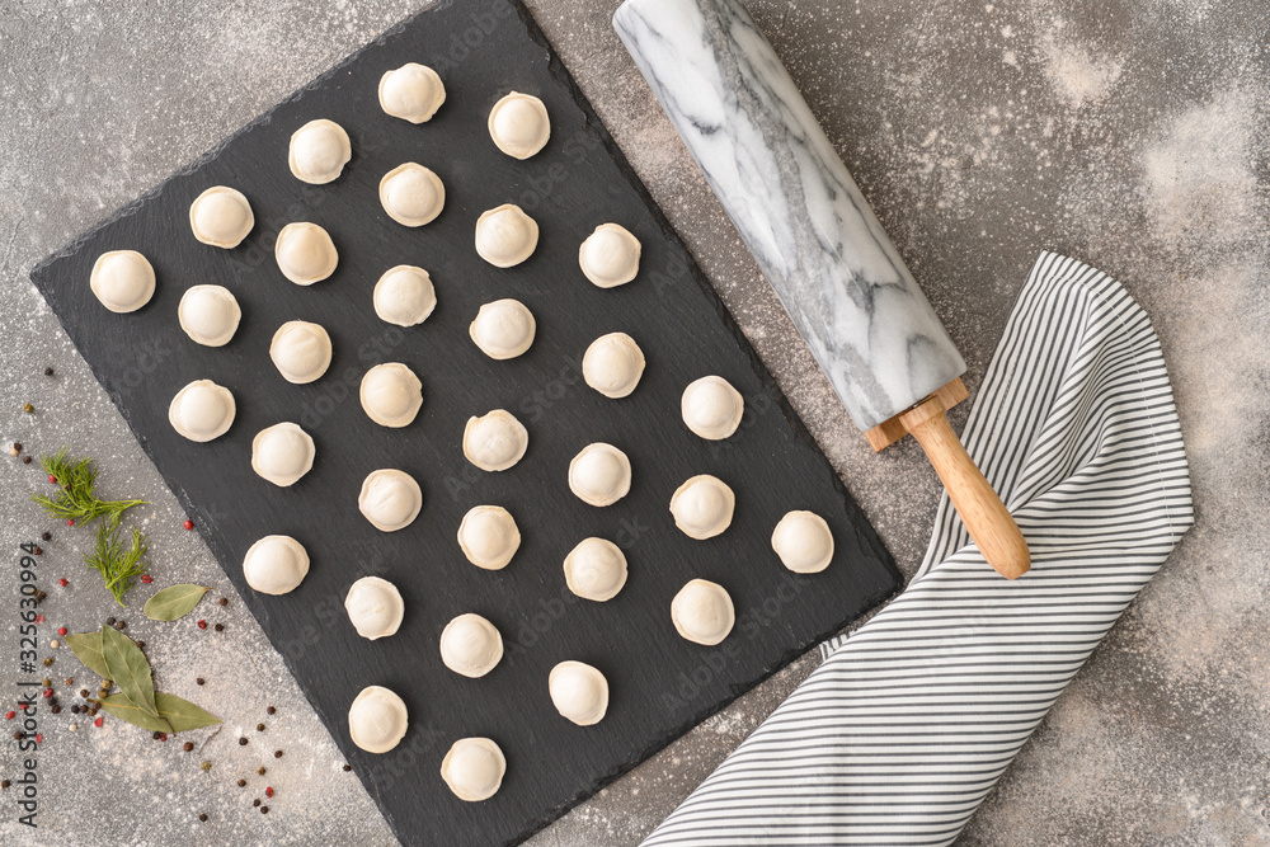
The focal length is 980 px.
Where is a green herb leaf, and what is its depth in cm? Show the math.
Pixel: (130, 669)
Opposite edges: (106, 626), (155, 716)
Size in the image = √((155 - 106)² + (716 - 626)²) = 102 px
Physical size ≈ 5.4 cm
Distance from the camera = focal length · physical size / size in the image = 980 · 5.4 / 102 = 51.9 cm
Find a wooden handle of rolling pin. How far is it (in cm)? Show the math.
Pixel: (969, 490)
Opposite edges: (917, 405), (1021, 575)
Size in the image = √((1021 - 917)² + (575 - 405)²) = 199 px
Physical size ≈ 9.1 cm
Distance from the camera = focal length · physical size / size in the image = 980 · 9.1 / 199 = 44.8 cm
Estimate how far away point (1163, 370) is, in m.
0.489
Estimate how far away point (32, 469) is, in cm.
52.6
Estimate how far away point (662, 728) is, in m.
0.502
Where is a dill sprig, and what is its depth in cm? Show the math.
Pixel: (78, 490)
Opposite edges: (40, 465), (118, 518)
Size in the image = √((118 - 40)² + (518 - 465)²) = 94 px
Physical size ≈ 5.0 cm
Distance from the camera = focal length · physical size / size in the image = 980 · 5.0 / 94 = 52.1 cm
